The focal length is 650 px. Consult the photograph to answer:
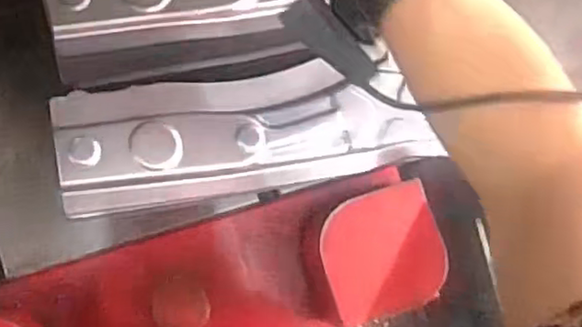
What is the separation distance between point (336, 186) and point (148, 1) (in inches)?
12.30

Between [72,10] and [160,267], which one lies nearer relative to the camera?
[72,10]

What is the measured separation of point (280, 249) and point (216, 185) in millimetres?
173

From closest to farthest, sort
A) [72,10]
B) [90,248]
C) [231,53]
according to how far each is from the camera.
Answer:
[72,10], [231,53], [90,248]

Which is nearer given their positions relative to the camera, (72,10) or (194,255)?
(72,10)

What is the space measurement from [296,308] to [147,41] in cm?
31.5

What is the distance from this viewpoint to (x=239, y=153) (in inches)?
21.86

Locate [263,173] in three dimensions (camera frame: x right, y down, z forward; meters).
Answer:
(-0.026, 0.009, 0.564)

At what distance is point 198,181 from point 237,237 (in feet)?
0.53

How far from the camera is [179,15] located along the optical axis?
0.54 meters

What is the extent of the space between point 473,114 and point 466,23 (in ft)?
0.17

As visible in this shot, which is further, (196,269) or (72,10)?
(196,269)

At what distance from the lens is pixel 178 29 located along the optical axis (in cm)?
54.4

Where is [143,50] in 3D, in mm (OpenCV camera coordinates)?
(-125, -95, 539)

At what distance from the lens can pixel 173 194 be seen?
1.792ft

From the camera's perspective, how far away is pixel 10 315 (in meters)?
0.61

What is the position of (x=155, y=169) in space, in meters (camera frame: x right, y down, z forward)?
(-0.114, 0.005, 0.529)

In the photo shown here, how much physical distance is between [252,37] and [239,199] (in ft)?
0.60

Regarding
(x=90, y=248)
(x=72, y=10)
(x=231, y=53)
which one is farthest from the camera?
(x=90, y=248)

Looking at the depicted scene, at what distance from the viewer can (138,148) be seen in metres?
0.53

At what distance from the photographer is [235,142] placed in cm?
55.5

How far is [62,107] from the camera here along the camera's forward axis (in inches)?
20.69

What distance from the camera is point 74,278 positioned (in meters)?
0.63
